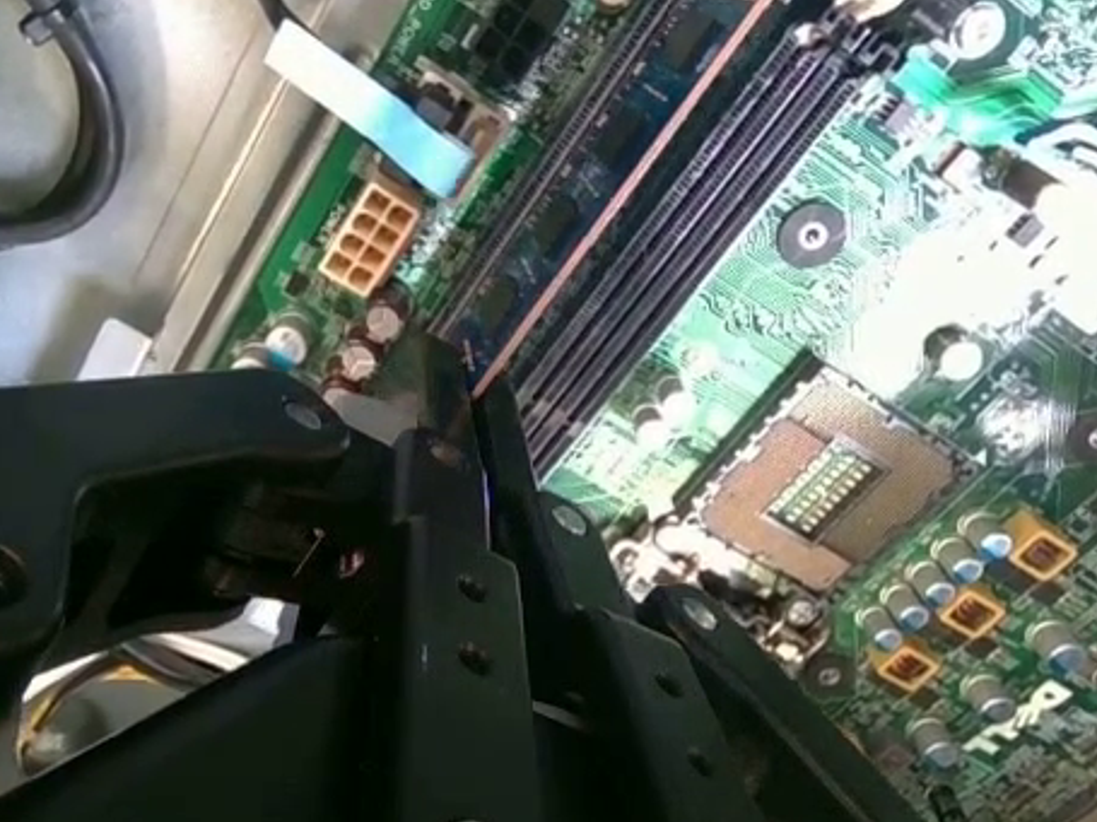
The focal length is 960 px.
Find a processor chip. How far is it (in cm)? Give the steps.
Position in the image: (816, 490)
Edge pixels: (764, 560), (889, 416)
Apparent span = √((889 − 764)² + (560 − 416)²) = 191 px
Real span ≈ 3.8 cm
Distance = focal length × real span / apparent span = 960 × 3.8 / 191 = 19.1 cm
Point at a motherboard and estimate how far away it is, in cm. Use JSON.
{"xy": [811, 242], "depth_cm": 16.9}
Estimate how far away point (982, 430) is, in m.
0.185
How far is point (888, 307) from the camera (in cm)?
17.4
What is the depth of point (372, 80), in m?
0.143
